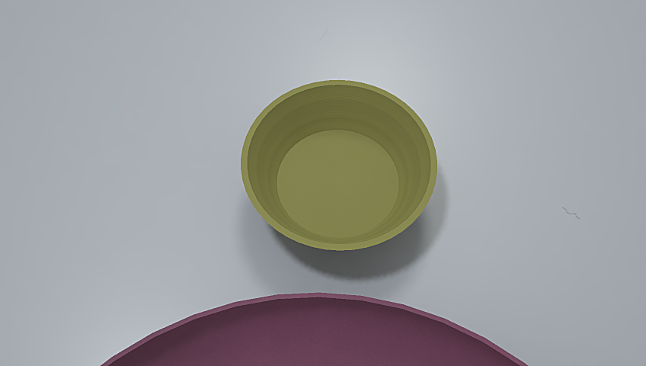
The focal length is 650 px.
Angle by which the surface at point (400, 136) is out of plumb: 30°
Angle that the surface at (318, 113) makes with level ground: 60°
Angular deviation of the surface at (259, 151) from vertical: 29°
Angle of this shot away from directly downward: 28°
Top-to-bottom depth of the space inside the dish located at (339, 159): 1.8 centimetres
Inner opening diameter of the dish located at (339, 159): 7.1 centimetres
